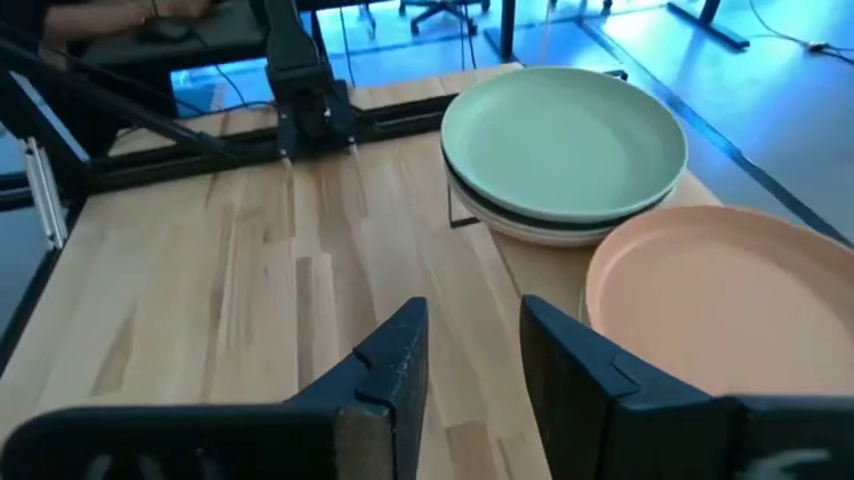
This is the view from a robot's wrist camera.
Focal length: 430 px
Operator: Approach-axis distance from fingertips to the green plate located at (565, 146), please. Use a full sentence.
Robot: In the pointing direction, the distance still to close between the jaws and the green plate located at (565, 146) is 29.8 cm.
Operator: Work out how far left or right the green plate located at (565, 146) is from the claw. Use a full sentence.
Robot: The left/right gap between the gripper fingers and the green plate located at (565, 146) measures 10.5 cm to the right.
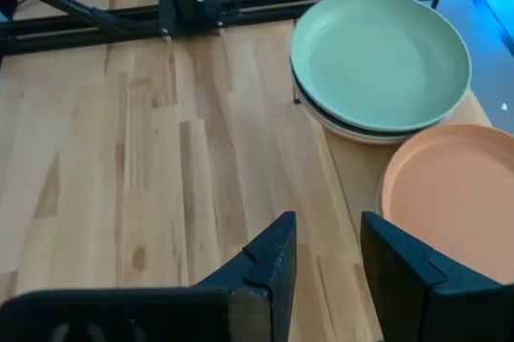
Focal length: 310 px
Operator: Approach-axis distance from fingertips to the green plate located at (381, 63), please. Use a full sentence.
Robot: In the pointing direction, the distance still to close between the jaws and the green plate located at (381, 63) is 29.3 cm.
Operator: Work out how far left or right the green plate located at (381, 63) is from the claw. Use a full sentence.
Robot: The left/right gap between the gripper fingers and the green plate located at (381, 63) measures 8.1 cm to the right.
